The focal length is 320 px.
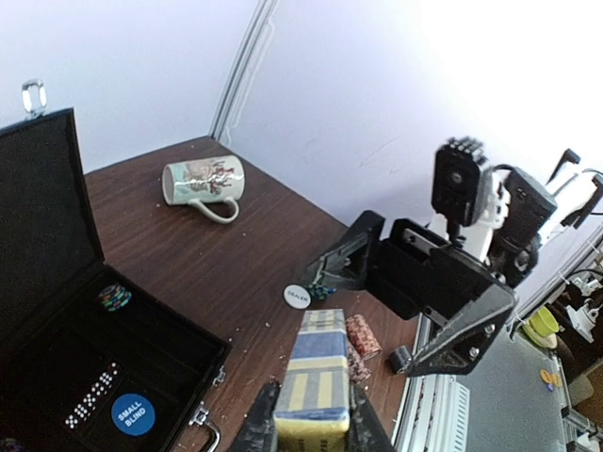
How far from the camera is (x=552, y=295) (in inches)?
25.97

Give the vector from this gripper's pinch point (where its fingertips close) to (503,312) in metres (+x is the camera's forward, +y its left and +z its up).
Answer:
(0.064, -0.112, 0.008)

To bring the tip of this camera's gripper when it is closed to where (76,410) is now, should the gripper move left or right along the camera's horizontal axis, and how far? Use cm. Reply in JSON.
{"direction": "left", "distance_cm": 23.6}

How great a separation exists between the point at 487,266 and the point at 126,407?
36.5 cm

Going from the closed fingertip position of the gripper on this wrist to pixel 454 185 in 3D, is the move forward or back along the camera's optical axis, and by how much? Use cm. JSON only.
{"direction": "forward", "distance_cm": 9.1}

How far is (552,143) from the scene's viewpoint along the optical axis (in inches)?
21.73

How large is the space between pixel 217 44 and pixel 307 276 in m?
0.677

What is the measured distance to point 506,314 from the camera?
0.523 feet

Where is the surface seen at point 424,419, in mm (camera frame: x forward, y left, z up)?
(427, -185, -295)

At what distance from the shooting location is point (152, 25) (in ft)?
1.466

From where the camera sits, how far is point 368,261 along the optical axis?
24.8 centimetres

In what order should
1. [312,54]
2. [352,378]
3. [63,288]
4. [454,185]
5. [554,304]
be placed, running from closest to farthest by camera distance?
1. [454,185]
2. [63,288]
3. [352,378]
4. [312,54]
5. [554,304]

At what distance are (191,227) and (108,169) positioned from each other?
22.9cm

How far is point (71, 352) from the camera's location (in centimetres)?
27.1

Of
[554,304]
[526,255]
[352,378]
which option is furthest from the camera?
[554,304]

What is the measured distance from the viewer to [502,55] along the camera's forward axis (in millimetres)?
524

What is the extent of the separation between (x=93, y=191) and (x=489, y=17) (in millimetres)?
878

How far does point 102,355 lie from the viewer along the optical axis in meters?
0.288

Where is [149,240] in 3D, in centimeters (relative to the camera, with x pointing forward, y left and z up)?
(47.1, 25.9, -0.9)

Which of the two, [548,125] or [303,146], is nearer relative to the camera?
[548,125]

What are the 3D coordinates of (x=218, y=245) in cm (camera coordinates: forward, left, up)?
(53.7, 15.8, -1.7)

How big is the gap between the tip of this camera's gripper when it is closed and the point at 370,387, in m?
0.405

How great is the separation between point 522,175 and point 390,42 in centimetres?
54.8

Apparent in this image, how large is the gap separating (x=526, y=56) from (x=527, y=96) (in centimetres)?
9.0

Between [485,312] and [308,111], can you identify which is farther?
[308,111]

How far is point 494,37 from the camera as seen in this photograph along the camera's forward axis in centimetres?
51.4

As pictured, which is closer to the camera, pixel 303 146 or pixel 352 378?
pixel 352 378
